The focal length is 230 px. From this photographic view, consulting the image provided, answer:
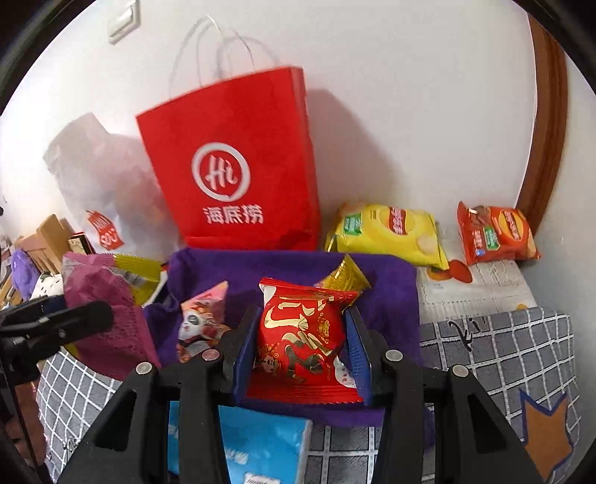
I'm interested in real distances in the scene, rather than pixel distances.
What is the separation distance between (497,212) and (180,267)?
0.573m

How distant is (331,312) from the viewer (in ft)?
0.341

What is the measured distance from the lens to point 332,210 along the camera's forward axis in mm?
412

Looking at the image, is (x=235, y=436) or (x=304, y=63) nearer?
(x=235, y=436)

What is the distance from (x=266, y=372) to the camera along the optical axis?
0.090 m

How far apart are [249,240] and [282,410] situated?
240 millimetres

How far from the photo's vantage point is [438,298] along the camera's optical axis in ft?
0.885

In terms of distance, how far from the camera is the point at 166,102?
20.2 cm

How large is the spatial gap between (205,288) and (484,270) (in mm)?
454

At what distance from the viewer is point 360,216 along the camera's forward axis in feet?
1.129

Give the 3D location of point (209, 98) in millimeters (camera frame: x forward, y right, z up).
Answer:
(201, -106, 176)

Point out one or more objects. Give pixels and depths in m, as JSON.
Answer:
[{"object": "pink packet", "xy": [127, 335], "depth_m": 0.106}, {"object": "gold packet", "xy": [345, 277], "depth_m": 0.250}, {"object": "panda-print packet", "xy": [201, 320], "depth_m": 0.223}, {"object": "orange chip bag", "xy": [495, 235], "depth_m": 0.294}, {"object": "blue tissue pack", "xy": [261, 447], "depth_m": 0.122}, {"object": "yellow chip bag", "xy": [387, 231], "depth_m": 0.324}]

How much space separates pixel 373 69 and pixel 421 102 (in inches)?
3.62

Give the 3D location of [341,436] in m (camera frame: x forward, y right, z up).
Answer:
(0.164, 0.037, -0.175)

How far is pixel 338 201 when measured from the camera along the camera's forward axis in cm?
40.1

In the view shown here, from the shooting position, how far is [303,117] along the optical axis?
0.767 ft

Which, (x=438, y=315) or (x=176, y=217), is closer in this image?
(x=438, y=315)

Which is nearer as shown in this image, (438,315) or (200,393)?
(200,393)
